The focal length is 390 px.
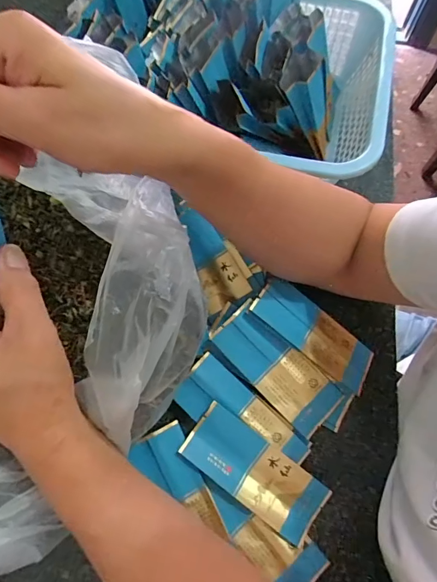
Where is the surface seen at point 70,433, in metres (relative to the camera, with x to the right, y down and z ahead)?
(-0.088, 0.085, 0.233)

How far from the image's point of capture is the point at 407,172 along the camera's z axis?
1.41m

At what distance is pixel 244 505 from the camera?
0.34 metres

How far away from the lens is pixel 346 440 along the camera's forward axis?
0.37 m

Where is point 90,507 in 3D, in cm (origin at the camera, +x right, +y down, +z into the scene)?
(-7.4, 12.5, 22.7)

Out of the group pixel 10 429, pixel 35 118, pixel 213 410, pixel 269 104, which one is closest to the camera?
pixel 35 118

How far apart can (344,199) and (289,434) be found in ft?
0.71

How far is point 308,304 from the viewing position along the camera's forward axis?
0.38 meters

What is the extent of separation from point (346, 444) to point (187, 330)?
0.655ft

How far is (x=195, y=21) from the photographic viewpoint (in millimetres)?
396

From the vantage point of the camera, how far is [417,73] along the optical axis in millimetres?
1558

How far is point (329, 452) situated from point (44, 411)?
0.843 feet

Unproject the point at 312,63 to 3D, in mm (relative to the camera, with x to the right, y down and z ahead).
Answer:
(90, -220, 379)

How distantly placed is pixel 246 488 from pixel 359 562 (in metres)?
0.11

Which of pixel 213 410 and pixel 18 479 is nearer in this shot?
pixel 18 479

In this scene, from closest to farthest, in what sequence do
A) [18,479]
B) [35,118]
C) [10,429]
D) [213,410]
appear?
[35,118]
[10,429]
[18,479]
[213,410]

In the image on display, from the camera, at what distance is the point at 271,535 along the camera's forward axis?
1.101 ft

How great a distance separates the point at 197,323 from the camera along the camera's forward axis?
0.28m

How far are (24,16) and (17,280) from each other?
5.14 inches

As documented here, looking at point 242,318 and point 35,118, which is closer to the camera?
point 35,118

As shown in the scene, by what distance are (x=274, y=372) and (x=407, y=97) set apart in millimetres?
1610

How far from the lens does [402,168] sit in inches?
55.91

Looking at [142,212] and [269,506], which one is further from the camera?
[269,506]
